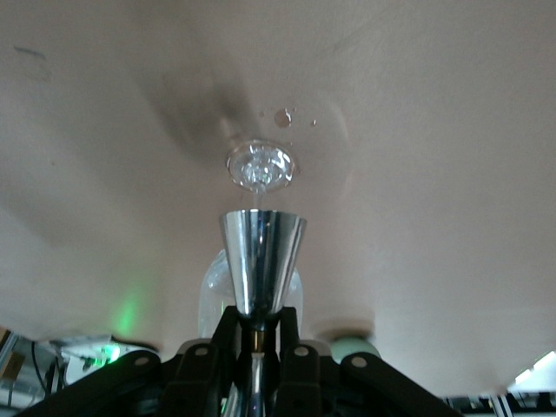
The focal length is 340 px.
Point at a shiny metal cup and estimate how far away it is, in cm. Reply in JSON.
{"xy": [261, 239], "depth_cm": 13.6}
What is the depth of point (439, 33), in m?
0.240
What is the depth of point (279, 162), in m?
0.335
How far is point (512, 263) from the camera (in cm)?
48.7
